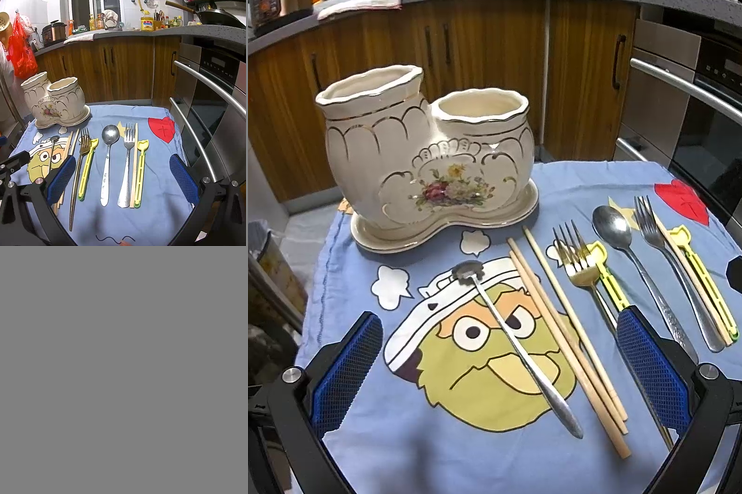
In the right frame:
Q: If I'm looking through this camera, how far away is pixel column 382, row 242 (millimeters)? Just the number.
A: 246
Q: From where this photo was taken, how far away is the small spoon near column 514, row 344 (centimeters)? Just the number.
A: 19.9
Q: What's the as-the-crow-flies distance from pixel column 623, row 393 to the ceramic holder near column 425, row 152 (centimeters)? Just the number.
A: 22.3
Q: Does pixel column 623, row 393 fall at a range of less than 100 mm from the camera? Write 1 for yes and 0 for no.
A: 0
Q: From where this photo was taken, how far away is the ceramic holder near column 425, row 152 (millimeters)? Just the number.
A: 198
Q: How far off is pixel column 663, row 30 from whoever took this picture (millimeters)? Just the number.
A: 397
